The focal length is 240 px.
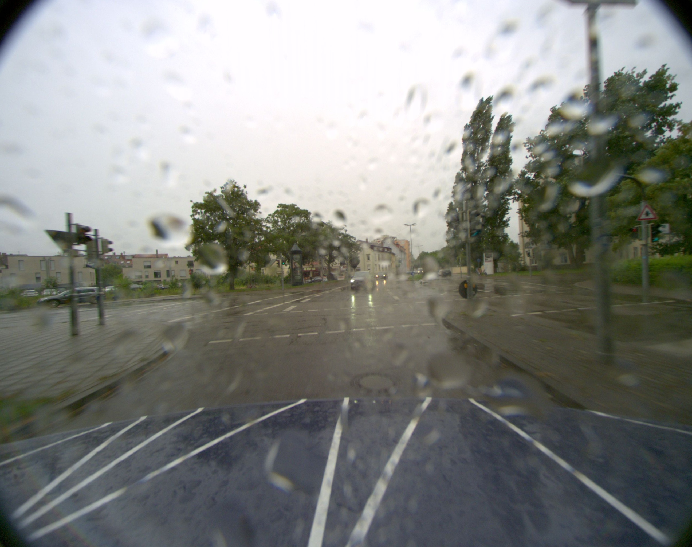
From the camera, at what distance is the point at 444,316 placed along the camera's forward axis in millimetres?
8357

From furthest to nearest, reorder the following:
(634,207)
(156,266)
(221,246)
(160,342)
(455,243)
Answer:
1. (156,266)
2. (455,243)
3. (221,246)
4. (634,207)
5. (160,342)

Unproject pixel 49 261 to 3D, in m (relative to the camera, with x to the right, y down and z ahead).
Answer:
(-70.93, -3.58, 57.80)

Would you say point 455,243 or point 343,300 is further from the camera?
point 455,243

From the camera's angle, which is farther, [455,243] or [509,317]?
[455,243]

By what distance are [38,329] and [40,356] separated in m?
6.49

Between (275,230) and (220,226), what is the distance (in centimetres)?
1030

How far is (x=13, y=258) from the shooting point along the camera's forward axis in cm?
5442

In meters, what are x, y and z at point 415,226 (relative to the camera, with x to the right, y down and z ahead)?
(10.70, -7.88, 38.21)

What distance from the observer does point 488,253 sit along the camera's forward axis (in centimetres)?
3967

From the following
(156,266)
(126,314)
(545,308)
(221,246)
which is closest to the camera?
(545,308)

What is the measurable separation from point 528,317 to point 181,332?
36.1ft

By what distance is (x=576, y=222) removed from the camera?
128 feet

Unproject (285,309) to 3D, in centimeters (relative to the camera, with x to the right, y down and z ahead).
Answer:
(-297, 158, 1159)

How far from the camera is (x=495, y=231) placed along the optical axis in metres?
43.0

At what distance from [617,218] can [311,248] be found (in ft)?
94.6

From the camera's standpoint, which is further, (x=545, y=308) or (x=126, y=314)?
(x=126, y=314)

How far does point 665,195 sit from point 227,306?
2915 centimetres

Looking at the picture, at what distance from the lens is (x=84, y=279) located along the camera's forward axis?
6156cm

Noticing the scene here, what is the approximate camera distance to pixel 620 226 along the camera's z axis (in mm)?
19045

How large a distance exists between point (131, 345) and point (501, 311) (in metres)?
11.3

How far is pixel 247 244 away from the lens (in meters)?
26.4

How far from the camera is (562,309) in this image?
28.6 feet
